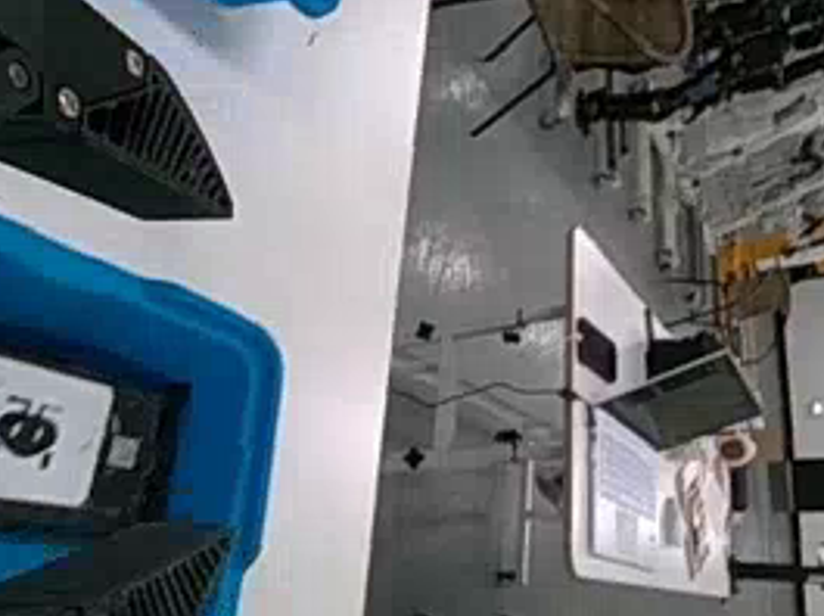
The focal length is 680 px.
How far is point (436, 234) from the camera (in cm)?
214.5
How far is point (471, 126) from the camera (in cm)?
240.2
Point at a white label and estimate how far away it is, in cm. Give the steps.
Location: (17, 434)
Opposite edges: (0, 495), (32, 365)
Span in pixels = sqrt((32 - 0)**2 + (495 - 365)**2) = 134 px
True span ~ 5.5 cm
Depth = focal length * true span / span in pixels = 680 * 5.5 / 134 = 27.9 cm
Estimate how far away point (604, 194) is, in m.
3.59
